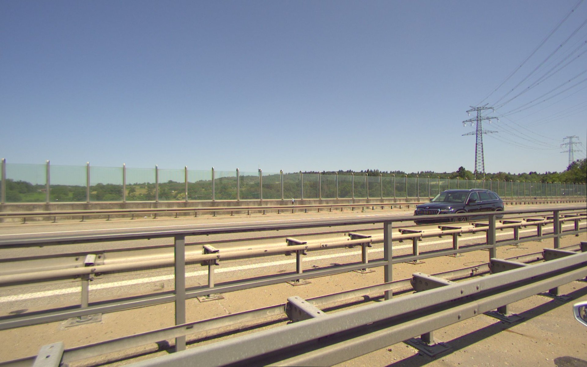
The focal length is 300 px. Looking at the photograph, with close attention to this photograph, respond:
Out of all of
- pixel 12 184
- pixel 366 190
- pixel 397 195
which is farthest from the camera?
pixel 397 195

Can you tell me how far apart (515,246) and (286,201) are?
19.9m

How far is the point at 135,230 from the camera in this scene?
12.5 m

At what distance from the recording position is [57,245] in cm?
881

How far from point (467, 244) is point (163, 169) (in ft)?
65.0

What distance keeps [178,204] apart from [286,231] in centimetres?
1296

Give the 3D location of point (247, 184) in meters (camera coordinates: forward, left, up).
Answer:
(58.34, 9.38, 0.17)

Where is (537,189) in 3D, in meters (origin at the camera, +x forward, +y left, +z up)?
(51.78, -41.59, -0.65)

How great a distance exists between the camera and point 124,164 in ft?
66.4

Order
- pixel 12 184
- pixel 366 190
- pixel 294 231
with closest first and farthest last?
pixel 294 231
pixel 12 184
pixel 366 190

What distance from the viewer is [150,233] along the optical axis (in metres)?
11.4

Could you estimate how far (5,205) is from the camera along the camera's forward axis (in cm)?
1711

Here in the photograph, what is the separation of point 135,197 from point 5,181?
6.73 meters

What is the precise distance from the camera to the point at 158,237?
10.4 m

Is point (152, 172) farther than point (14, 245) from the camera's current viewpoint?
Yes

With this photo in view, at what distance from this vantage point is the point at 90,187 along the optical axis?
63.2 ft

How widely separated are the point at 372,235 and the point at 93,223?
16.3 meters

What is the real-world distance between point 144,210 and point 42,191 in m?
5.71

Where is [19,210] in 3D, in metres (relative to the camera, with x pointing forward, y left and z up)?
(16.52, 15.17, -1.32)

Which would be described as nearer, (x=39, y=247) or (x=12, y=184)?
(x=39, y=247)

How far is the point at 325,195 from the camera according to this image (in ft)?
94.0

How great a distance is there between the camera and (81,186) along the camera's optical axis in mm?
19085

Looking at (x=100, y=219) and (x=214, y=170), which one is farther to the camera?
(x=214, y=170)
